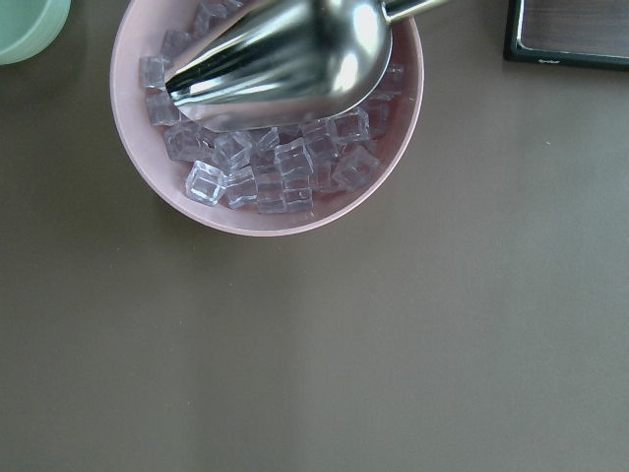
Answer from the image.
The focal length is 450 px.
Relative to the camera, the spot at pixel column 231, row 64 sits at a depth of 30cm.
Relative to the camera, the spot at pixel column 371, row 439 sits at a depth of 39cm.
Relative to the camera, the spot at pixel column 370, row 188 sits at a depth of 29cm.
Relative to the camera, the spot at pixel column 196, row 183 sits at a depth of 33cm.
Relative to the camera, the spot at pixel column 37, row 95 sits at a depth of 40cm.
Relative to the camera, the spot at pixel column 261, row 424 sits at a depth of 40cm.
From the lens, the spot at pixel column 368, row 170 is about 31cm away.
Between the spot at pixel column 37, row 95 and the spot at pixel column 231, row 64, the distance is 22cm.
